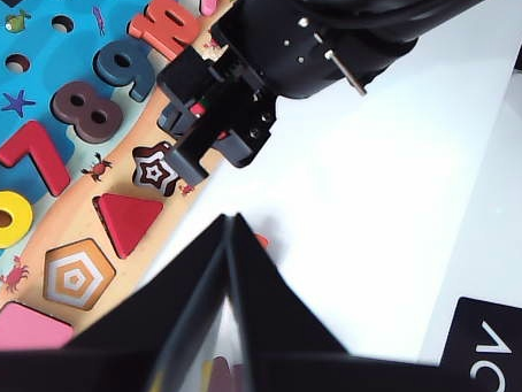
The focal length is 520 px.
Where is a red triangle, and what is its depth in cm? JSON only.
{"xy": [127, 216], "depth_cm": 33.5}
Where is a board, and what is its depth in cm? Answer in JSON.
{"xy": [35, 199], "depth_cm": 32.3}
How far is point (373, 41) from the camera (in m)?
0.190
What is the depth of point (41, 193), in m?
0.326
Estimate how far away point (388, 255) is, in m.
0.385
